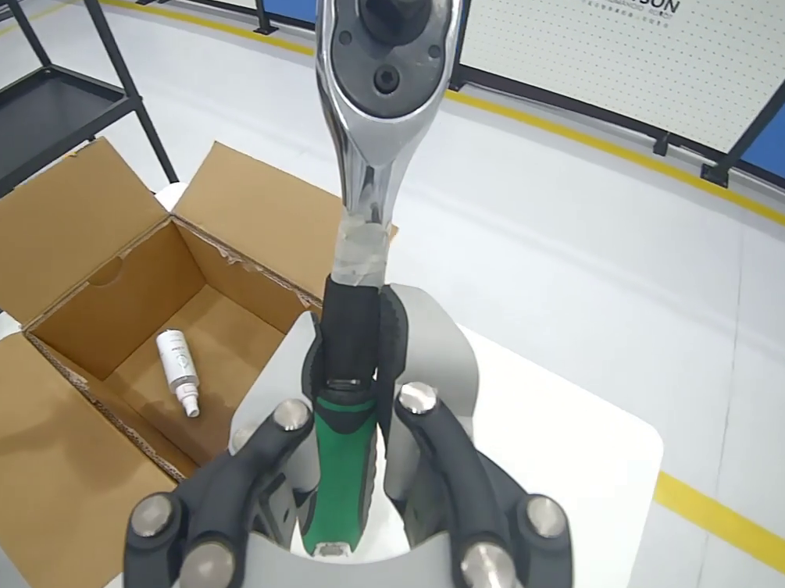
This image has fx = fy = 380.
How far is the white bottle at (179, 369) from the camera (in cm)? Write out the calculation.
Real size: about 13.2 cm
Edges: (166, 330), (195, 416)
Size in the image = sqrt((195 - 166)^2 + (416 - 330)^2) = 91 px
Distance = focal length * real size / size in the image = 380 * 13.2 / 91 = 55.1 cm
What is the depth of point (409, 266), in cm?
145.2
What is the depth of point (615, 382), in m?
1.196
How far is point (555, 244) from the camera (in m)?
1.515
